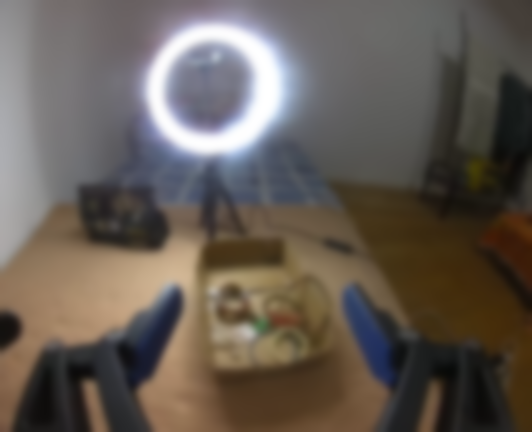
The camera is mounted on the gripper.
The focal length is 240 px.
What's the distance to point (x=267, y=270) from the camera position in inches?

18.7

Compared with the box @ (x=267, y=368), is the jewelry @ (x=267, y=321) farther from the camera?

yes

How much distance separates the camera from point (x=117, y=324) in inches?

12.7

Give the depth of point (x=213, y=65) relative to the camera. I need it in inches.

14.8

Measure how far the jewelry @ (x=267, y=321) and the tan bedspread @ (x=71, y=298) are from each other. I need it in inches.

15.4

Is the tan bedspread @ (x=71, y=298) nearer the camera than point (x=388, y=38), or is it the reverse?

tan bedspread @ (x=71, y=298)

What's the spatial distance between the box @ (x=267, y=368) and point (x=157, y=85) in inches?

20.2

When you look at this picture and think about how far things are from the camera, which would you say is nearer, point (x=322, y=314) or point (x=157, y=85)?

point (x=322, y=314)

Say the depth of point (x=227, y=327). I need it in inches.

13.5

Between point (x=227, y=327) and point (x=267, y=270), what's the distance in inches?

6.3

